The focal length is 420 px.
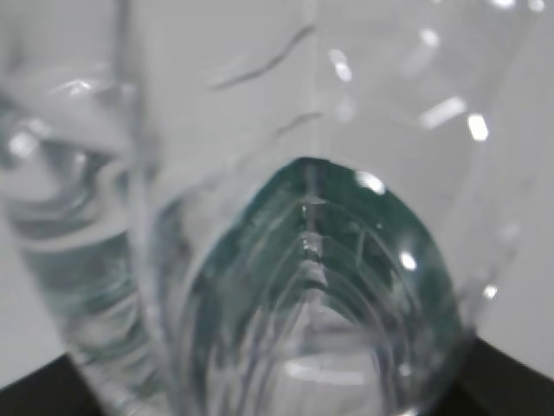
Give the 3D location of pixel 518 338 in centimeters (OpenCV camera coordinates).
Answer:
(14.2, 8.7, 25.4)

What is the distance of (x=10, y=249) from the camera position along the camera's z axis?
267mm

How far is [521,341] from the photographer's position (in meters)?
0.253

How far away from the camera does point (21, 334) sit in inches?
10.84

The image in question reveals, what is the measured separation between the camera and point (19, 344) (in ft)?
0.898

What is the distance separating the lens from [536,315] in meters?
0.254

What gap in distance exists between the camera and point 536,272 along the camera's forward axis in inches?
10.21

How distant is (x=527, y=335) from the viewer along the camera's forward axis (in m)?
0.253

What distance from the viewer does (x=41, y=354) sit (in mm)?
286

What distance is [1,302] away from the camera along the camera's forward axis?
0.265 metres
